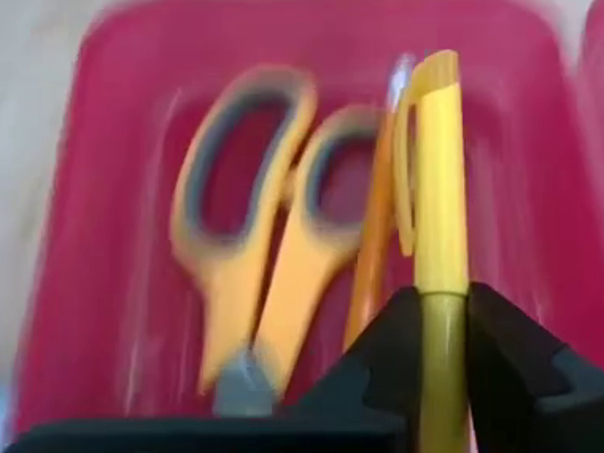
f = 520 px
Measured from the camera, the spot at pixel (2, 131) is nineteen centimetres away.
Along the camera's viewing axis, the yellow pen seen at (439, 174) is ten centimetres out.
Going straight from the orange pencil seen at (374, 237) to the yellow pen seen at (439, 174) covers four centimetres.
